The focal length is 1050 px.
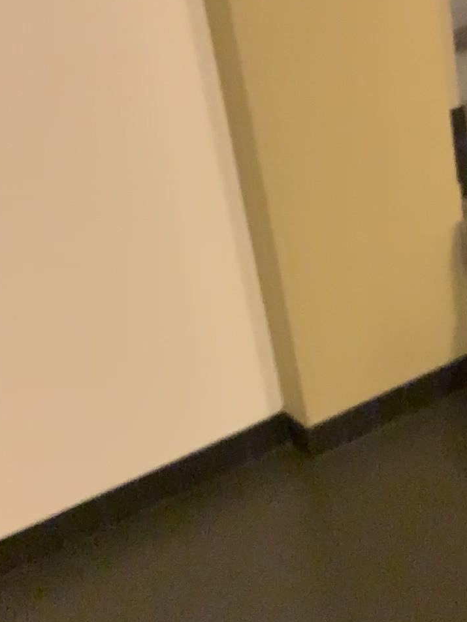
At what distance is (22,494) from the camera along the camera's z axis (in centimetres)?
245

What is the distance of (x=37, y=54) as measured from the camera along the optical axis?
2.18 m

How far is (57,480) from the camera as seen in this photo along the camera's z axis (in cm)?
248

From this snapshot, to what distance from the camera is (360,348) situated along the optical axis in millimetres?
2640

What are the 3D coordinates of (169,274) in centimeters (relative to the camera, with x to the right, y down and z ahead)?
(-15, -9, 246)

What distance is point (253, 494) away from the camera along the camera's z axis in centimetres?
257

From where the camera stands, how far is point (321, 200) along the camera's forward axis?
246cm

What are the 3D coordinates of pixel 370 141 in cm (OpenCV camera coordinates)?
(33, -40, 248)

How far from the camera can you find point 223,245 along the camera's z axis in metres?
2.50

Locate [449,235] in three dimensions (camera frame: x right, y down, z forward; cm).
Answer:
(55, -19, 264)

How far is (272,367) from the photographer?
2657 mm

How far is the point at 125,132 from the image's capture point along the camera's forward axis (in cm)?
232
